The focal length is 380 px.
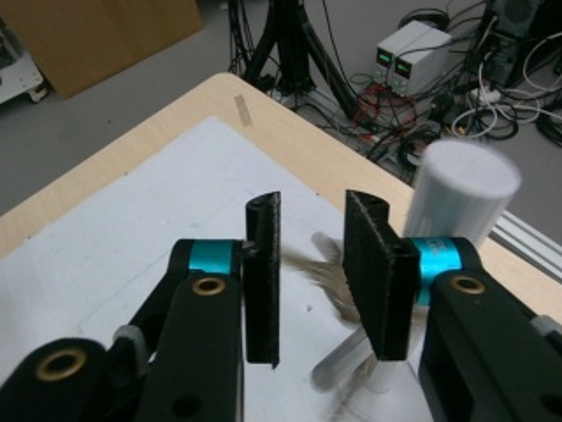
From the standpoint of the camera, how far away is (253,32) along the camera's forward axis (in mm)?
1812

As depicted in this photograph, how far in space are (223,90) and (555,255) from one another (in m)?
0.977

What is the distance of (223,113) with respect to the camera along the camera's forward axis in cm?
52.2

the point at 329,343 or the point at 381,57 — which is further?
the point at 381,57

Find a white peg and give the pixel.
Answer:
(341, 364)

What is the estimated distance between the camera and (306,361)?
0.310m

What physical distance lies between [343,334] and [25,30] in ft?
5.552

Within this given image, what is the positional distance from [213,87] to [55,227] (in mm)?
288

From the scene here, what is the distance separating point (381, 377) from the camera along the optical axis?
0.812 feet

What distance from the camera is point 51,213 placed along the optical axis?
1.517ft

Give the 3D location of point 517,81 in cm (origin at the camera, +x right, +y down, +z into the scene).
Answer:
(82.9, -45.4, 134.7)

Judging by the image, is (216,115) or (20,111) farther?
(20,111)

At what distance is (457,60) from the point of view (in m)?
1.427

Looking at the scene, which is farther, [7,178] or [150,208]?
[7,178]

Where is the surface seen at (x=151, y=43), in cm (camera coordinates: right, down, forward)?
(-60.0, -78.0, 175.3)

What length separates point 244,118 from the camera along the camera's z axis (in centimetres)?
50.6

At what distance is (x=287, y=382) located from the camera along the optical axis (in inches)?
11.95

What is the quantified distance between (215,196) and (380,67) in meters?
1.161
